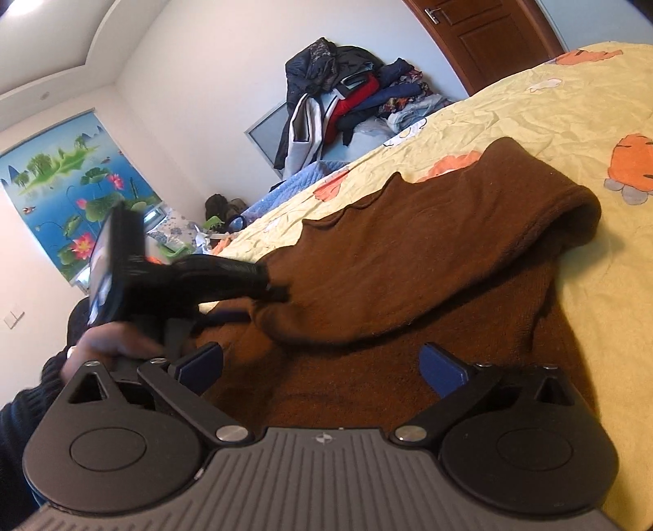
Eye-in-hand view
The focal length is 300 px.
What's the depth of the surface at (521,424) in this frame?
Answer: 5.2 centimetres
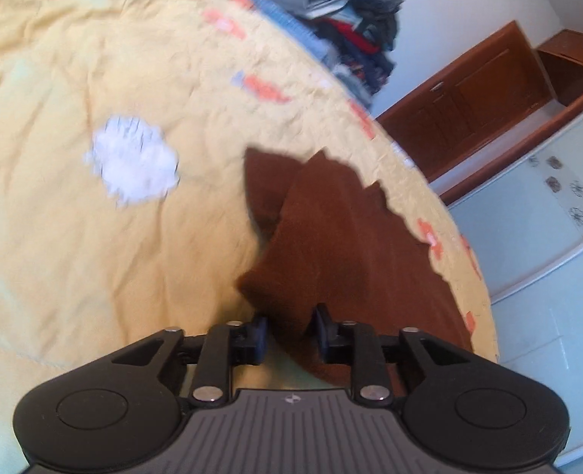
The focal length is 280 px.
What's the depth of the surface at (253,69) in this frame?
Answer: 32.1 centimetres
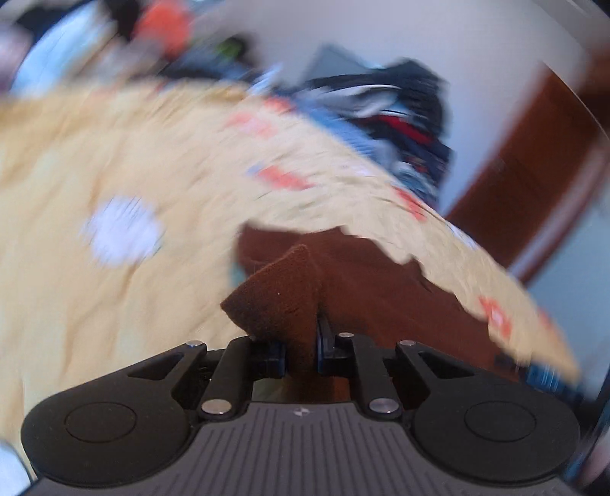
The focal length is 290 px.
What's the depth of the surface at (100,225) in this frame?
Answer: 16.5 centimetres
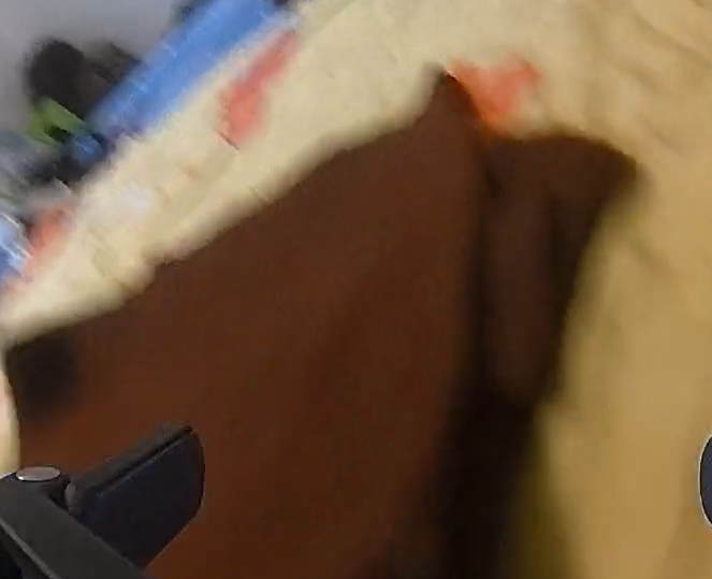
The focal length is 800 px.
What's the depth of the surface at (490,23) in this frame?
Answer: 33.8 centimetres
